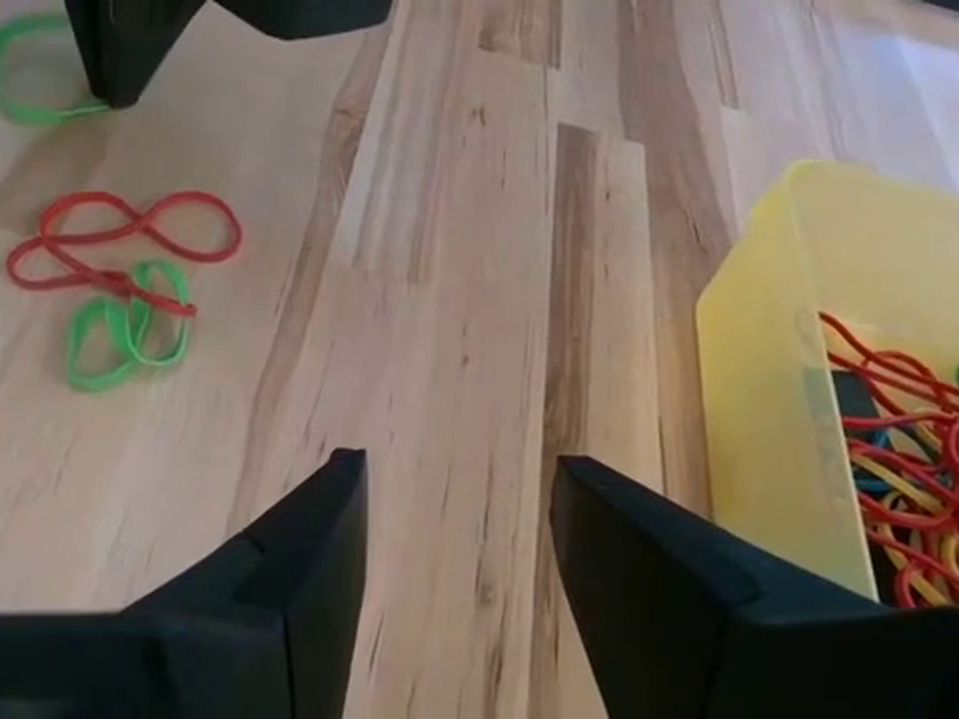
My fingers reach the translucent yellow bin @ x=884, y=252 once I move one hundred seventy-two millimetres to the right, eight millimetres up and one hundred fifty millimetres forward.
